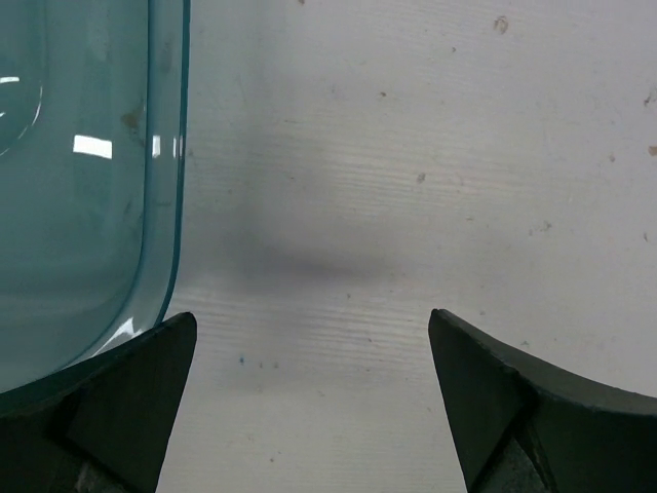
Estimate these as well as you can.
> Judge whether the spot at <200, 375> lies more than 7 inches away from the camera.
Yes
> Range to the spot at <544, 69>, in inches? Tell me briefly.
About 7.9 inches from the camera.
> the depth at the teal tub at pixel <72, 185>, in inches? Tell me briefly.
Approximately 7.5 inches.
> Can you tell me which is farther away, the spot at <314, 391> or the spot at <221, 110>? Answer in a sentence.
The spot at <314, 391>, it's more distant.
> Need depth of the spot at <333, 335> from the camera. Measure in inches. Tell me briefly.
Looks like 8.5 inches.
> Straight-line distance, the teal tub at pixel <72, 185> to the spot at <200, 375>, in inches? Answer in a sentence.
My estimate is 4.5 inches.
